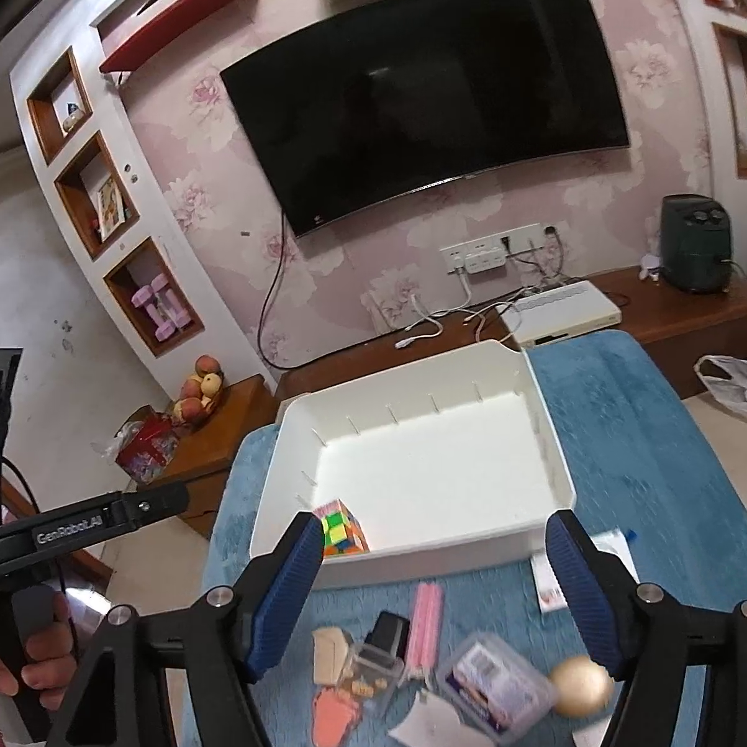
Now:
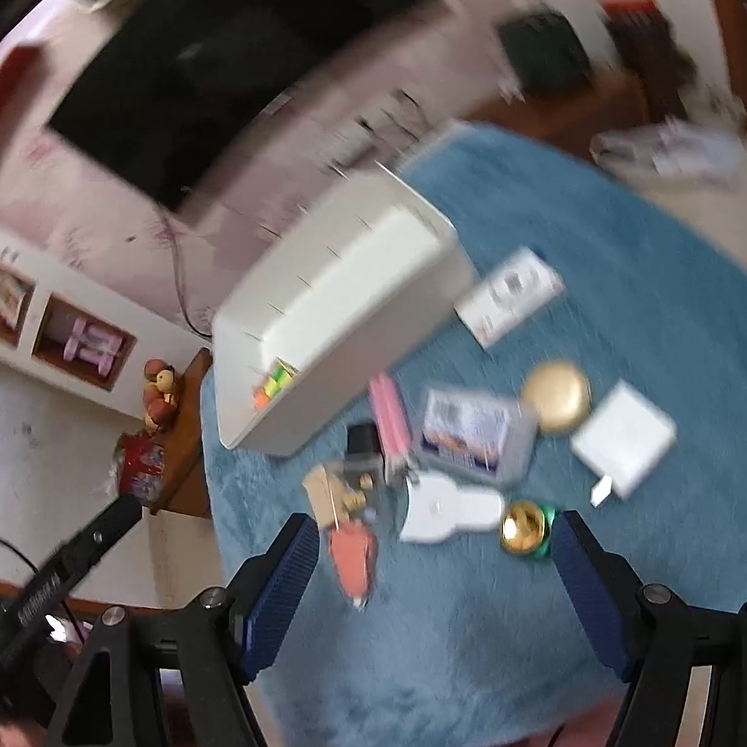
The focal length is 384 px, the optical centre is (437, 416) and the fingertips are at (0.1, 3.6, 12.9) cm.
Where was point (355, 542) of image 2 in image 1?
[341, 709]
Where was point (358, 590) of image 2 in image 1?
[326, 746]
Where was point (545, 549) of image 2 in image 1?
out of view
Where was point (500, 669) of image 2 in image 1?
out of view
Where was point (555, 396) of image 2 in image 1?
[580, 690]
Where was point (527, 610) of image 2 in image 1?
out of view
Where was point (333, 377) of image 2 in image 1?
[391, 567]
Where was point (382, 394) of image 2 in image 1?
[428, 604]
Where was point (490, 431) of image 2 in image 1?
[514, 703]
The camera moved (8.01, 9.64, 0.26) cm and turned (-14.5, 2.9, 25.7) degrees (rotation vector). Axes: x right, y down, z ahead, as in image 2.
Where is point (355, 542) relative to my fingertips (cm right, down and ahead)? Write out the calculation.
In image 1: (341, 709)
Lens distortion: too large to triangulate
Estimated depth: about 31.6 cm
Right of the camera: about -7.1 cm
Down from the camera: about 10.9 cm
From the fingertips = (right, down, depth) - fingertips = (-7.1, 10.9, 31.6) - (0.1, 3.6, 12.9) = (-7.2, 7.3, 18.7) cm
Between the fingers? no
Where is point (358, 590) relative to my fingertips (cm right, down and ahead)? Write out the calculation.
In image 1: (326, 746)
Lens distortion: too large to triangulate
Estimated depth: about 30.1 cm
Right of the camera: about -6.7 cm
Down from the camera: about 14.9 cm
From the fingertips = (right, down, depth) - fingertips = (-6.7, 14.9, 30.1) - (0.1, 3.6, 12.9) = (-6.8, 11.3, 17.2) cm
Between the fingers? no
